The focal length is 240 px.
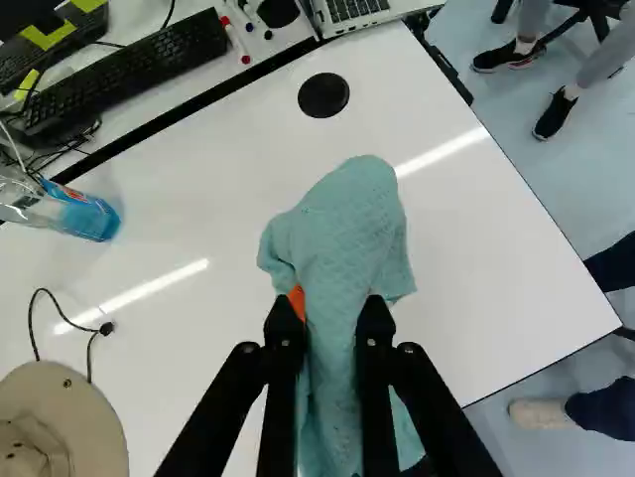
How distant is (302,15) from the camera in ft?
1.435

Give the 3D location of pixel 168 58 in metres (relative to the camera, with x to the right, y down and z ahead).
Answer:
(-0.292, -0.350, 0.430)

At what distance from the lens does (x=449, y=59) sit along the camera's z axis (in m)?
1.281

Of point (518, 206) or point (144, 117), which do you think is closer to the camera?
point (518, 206)

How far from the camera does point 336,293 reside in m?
0.111

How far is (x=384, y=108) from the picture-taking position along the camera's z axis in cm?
38.7

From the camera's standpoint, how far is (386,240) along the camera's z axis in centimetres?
13.0

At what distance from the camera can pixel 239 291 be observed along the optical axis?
35.9 centimetres

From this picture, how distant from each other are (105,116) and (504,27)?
75.63 inches

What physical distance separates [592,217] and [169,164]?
1587 millimetres

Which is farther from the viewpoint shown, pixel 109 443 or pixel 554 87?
pixel 554 87

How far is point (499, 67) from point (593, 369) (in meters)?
1.488

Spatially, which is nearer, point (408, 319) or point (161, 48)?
point (408, 319)

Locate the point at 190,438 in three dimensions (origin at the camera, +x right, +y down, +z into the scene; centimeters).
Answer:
(-5.0, 7.0, 8.5)

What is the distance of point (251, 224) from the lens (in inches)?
14.89

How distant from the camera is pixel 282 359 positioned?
0.108 metres

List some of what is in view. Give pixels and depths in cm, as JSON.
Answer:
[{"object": "hat", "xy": [94, 418], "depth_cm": 33.7}]

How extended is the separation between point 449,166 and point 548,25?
5.853 ft
